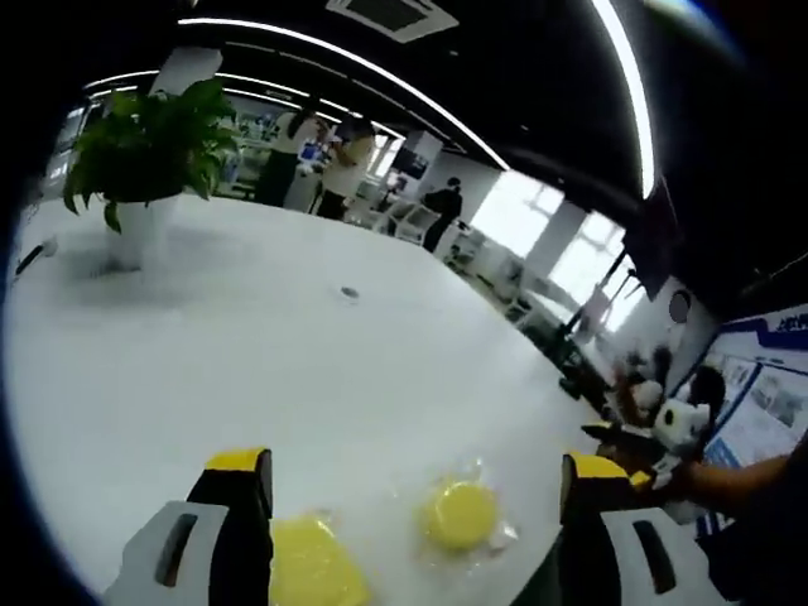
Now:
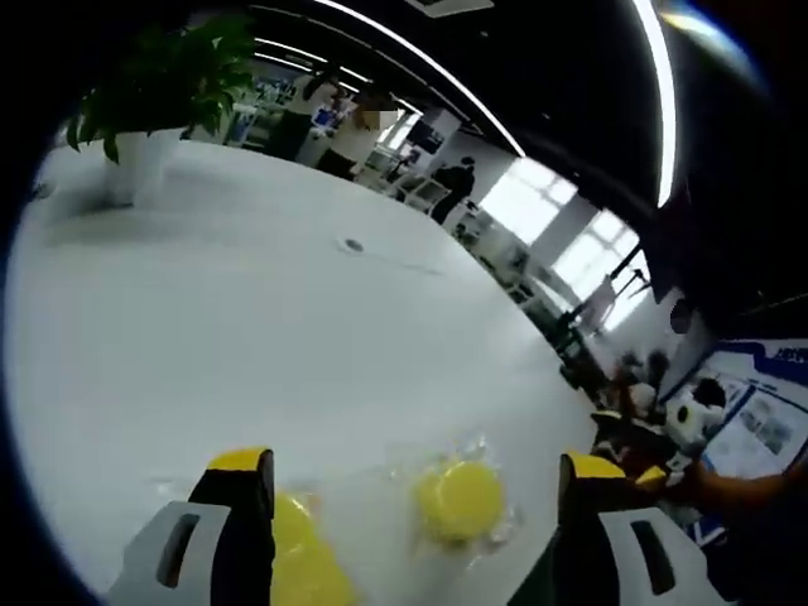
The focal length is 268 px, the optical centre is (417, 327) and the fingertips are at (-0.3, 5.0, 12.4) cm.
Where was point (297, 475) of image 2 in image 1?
[308, 502]
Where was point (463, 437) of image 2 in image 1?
[463, 458]
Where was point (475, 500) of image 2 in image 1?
[470, 514]
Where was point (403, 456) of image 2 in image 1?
[406, 481]
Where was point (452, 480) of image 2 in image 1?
[450, 498]
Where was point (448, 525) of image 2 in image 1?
[449, 537]
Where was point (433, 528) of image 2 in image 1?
[435, 539]
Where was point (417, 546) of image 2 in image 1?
[421, 556]
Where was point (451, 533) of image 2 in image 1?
[451, 542]
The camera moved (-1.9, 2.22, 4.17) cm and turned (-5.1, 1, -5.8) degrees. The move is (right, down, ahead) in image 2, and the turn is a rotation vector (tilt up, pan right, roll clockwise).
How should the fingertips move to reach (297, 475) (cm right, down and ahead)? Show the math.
In image 1: (308, 502)
Lens distortion: too large to triangulate
Estimated depth ≈ 16.3 cm
Right of the camera ≈ -9.0 cm
Down from the camera ≈ 11.1 cm
From the fingertips = (right, down, depth) - fingertips = (-9.0, 11.1, 16.3) - (-0.3, 5.0, 12.4) = (-8.7, 6.1, 3.9) cm
Would closing now pinch that exact spot? no
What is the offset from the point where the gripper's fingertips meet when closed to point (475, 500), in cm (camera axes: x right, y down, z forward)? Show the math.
In image 1: (470, 514)
Lens distortion: too large to triangulate
Estimated depth ≈ 19.3 cm
Right of the camera ≈ 5.0 cm
Down from the camera ≈ 15.1 cm
From the fingertips = (right, down, depth) - fingertips = (5.0, 15.1, 19.3) - (-0.3, 5.0, 12.4) = (5.3, 10.1, 6.9) cm
Would closing now pinch that exact spot? no
